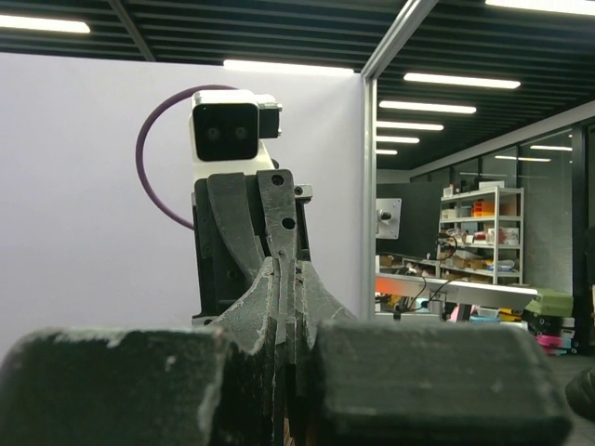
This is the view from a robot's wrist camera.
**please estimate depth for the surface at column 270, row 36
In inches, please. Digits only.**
111.7

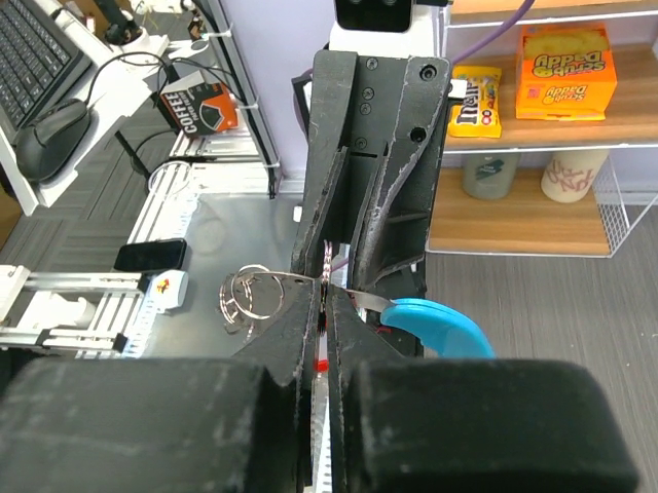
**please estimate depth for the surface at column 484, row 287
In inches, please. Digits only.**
26.2

